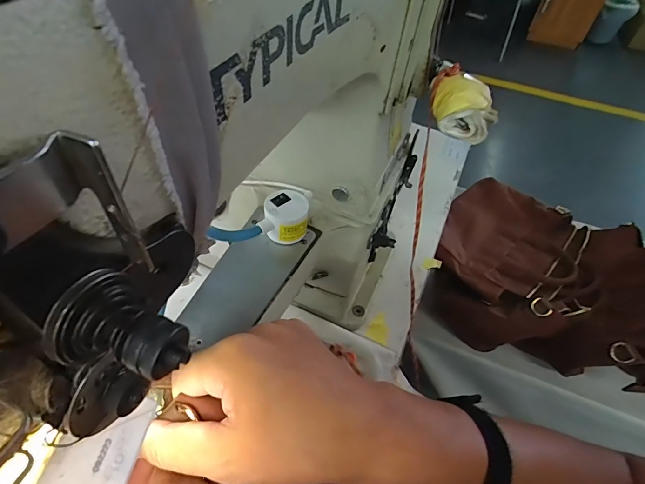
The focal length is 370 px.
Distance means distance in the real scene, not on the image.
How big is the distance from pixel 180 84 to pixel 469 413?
249 millimetres

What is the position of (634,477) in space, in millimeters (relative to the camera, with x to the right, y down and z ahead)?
(220, 166, 262)

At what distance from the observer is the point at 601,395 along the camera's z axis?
619mm

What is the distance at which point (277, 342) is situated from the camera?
196 mm

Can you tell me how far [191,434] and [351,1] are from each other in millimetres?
226

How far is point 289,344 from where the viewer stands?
0.200 metres

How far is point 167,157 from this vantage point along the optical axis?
0.100 metres

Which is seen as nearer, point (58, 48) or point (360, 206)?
point (58, 48)

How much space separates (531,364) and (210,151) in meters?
0.706

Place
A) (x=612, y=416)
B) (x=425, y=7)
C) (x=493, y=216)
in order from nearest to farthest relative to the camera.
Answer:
1. (x=425, y=7)
2. (x=612, y=416)
3. (x=493, y=216)

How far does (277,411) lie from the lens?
0.177 meters

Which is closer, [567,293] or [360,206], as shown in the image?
[360,206]

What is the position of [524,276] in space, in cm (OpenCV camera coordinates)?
(35.9, 6.1, 66.1)

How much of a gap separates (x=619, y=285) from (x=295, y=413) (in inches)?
28.55

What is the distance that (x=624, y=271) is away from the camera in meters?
0.653

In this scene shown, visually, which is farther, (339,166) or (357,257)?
(357,257)

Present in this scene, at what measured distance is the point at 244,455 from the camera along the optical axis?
6.93 inches

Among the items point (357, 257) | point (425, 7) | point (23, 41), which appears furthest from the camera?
point (357, 257)

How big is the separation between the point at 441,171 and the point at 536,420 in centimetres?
50.8

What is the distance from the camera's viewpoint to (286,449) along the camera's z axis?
0.175 meters

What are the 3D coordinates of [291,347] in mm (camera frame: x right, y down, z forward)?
(-17, 56, 198)

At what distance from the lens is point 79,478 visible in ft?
0.343

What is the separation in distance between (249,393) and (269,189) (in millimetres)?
218
